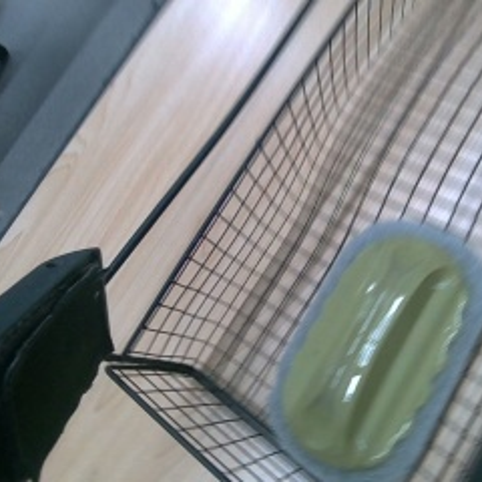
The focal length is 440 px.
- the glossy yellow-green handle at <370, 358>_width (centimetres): 6
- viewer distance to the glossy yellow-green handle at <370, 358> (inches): 8
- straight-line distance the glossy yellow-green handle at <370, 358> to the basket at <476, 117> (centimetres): 16
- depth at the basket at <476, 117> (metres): 0.26
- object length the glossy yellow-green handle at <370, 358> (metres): 0.12
